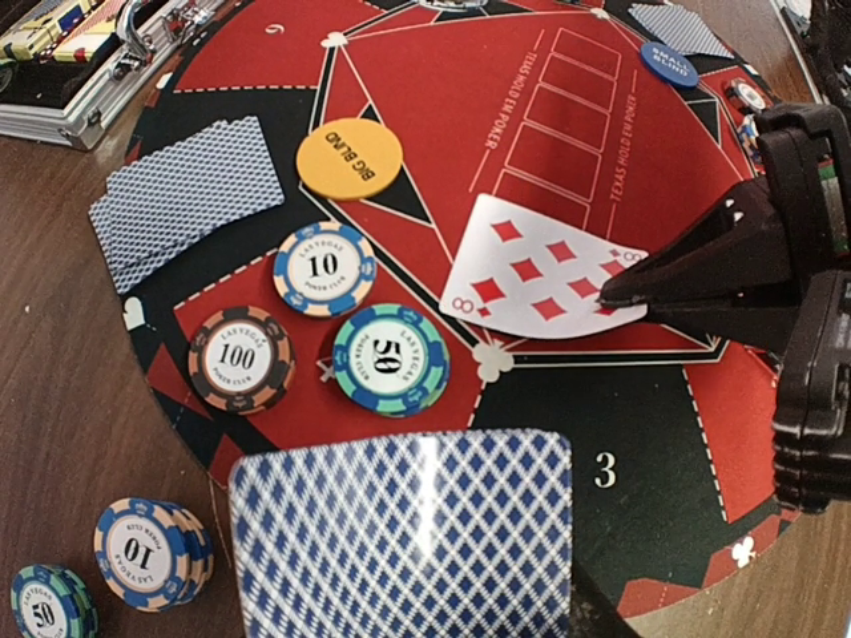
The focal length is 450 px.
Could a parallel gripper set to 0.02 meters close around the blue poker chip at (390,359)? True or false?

False

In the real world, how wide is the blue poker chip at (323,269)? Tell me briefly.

The blue poker chip at (323,269): about 0.039 meters.

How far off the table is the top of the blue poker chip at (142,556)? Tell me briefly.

It reaches 0.021 meters.

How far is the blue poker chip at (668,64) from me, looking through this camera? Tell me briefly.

I'd say 0.250 meters.

